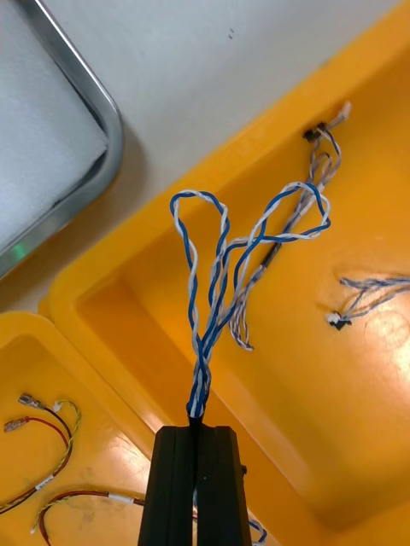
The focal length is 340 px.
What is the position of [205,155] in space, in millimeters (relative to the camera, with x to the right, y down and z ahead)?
(5, -77, 222)

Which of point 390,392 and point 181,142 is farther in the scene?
point 390,392

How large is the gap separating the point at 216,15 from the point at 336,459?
1.094ft

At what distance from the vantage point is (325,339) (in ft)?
0.807

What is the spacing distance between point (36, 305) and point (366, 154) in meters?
0.257

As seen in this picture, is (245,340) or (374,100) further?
(245,340)

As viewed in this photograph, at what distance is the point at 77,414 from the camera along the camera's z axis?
0.279m

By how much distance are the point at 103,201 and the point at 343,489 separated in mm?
305

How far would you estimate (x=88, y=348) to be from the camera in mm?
191

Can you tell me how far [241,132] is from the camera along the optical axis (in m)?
0.153

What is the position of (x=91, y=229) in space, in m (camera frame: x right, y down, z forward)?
(-0.076, -0.031, 0.240)

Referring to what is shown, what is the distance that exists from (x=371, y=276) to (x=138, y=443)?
0.188 m

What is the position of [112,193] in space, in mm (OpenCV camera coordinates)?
(-59, -55, 232)

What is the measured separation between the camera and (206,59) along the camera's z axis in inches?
8.11

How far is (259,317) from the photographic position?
24.5 cm

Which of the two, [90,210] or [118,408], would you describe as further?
[90,210]

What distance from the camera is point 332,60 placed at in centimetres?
14.2

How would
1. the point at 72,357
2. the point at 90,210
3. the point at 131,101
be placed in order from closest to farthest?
the point at 72,357, the point at 131,101, the point at 90,210

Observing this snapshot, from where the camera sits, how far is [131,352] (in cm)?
20.7

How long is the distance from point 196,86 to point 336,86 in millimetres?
97

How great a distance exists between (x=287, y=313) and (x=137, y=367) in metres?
0.112

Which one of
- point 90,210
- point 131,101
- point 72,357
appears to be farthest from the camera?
point 90,210

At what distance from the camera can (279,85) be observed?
0.680ft
